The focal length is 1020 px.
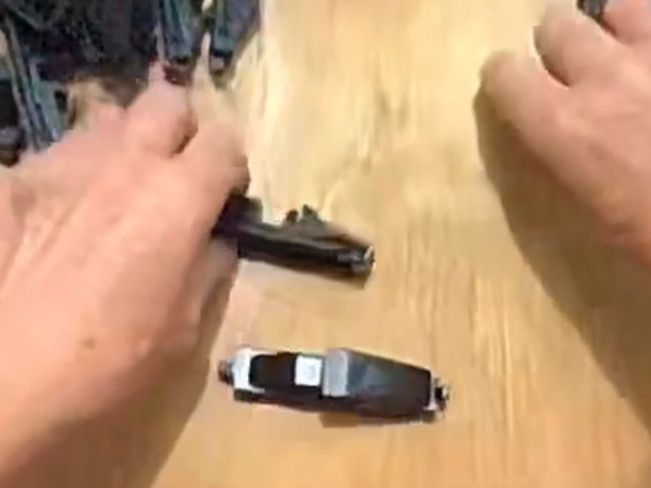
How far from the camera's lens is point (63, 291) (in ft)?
1.003

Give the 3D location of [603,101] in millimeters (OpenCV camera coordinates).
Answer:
(93, -47, 351)

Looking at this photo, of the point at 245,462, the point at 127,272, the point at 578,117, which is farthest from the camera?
the point at 245,462

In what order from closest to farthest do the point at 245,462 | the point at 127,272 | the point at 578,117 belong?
the point at 127,272 < the point at 578,117 < the point at 245,462

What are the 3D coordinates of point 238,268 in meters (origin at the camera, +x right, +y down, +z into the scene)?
(-0.034, 0.009, 0.398)

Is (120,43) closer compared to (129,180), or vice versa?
(129,180)

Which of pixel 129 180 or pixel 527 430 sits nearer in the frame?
pixel 129 180

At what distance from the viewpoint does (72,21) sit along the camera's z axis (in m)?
0.416

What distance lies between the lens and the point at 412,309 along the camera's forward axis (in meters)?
0.403

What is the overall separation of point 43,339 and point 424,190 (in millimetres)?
178

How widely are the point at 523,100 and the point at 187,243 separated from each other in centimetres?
13.5

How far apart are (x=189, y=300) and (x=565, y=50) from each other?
0.163 meters

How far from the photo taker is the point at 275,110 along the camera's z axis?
0.425 meters

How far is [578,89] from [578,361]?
105 mm

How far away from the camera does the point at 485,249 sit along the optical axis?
1.347 feet

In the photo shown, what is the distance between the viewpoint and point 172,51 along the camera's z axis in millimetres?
419

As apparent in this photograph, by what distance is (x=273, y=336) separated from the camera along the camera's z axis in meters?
0.394

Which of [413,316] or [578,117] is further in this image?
[413,316]

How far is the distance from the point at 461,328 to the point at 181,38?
163 mm

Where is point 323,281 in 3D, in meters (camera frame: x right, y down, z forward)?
(-0.001, 0.015, 0.403)

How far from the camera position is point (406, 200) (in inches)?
16.36

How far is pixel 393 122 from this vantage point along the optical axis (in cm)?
42.6

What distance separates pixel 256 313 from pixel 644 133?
15.4 centimetres
